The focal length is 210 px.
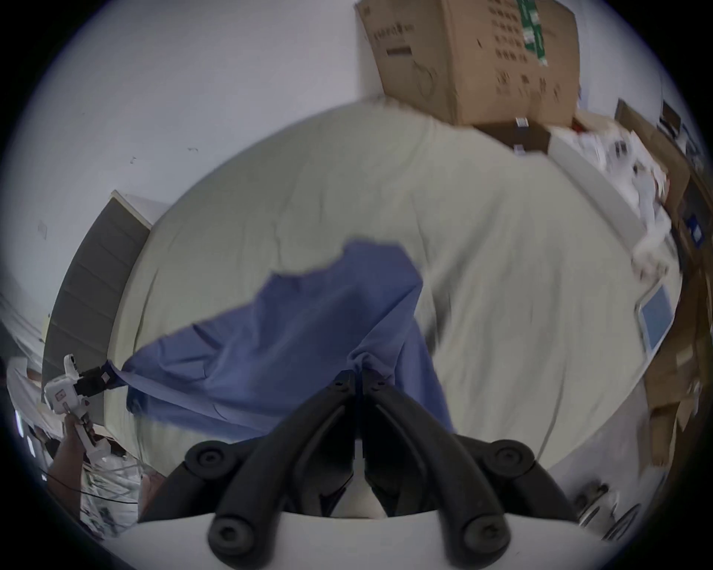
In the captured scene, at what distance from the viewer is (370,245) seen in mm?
254

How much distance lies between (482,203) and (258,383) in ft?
1.194

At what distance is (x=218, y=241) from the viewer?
377mm

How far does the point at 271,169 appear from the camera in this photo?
48.1 centimetres

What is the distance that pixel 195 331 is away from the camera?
0.266 m

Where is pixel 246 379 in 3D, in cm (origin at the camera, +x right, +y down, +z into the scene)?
(-12.9, 11.0, 21.0)

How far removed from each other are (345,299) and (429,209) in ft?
0.543

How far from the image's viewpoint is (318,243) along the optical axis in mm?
282

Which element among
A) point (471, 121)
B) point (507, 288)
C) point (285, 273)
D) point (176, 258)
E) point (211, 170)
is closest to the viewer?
point (507, 288)

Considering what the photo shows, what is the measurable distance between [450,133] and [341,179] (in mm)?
279

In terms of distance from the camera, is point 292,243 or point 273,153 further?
point 273,153

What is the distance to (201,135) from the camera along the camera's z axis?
650mm

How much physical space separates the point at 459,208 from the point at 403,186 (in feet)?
0.312

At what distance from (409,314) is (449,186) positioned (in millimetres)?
215

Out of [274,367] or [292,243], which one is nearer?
[274,367]

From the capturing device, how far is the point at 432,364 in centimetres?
17.1

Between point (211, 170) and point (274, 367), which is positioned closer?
point (274, 367)

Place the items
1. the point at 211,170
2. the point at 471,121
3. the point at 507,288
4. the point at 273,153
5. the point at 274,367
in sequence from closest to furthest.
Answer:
the point at 507,288, the point at 274,367, the point at 471,121, the point at 273,153, the point at 211,170

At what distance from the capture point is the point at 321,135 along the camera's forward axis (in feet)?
1.680

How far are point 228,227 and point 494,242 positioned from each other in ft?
1.573

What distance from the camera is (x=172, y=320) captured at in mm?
313

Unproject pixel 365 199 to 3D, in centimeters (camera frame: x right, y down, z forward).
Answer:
(1.3, -13.0, 30.3)

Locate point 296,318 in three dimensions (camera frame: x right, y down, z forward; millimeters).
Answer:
(-68, 37, 232)
